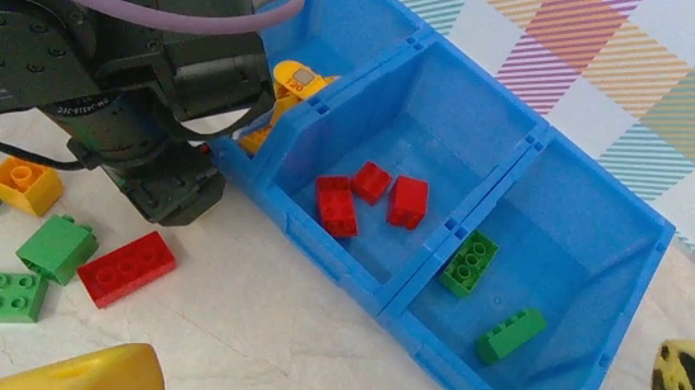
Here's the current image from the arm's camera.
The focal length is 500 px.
1. In standard image coordinates, where y grows downward, which of the red studded plastic brick at (110, 277) or the yellow lego at (32, 189) has the larger y value?
A. the yellow lego
B. the red studded plastic brick
B.
2. Would cropping away the left half of the photo leave the red studded plastic brick at (110, 277) in it?
A. yes
B. no
B.
3. To tow the yellow lego at (32, 189) toward the nearer side edge of the picture, do you pull it right?
A. yes
B. no
B.
